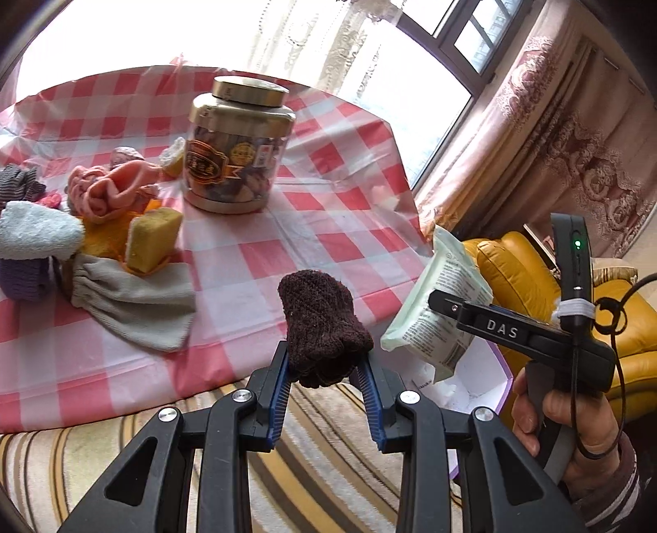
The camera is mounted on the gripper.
the dark brown knitted sock at [322, 328] depth: 10 centimetres
the grey pouch at [136, 304] or the striped rug at [320, 459] in front: the striped rug
spatial distance the striped rug at [320, 459] to the grey pouch at [136, 304]: 19 centimetres
Euclidean distance the yellow sponge at [152, 238] to the gold-lidded jar at [238, 144]: 14 centimetres
depth of the gold-lidded jar at [238, 144]: 24 centimetres
measured distance the dark brown knitted sock at [322, 328] to pixel [331, 79]: 74 centimetres
the yellow sponge at [152, 238] z distance from camera: 18 centimetres
which farther pixel [502, 275] vs pixel [472, 142]: pixel [472, 142]
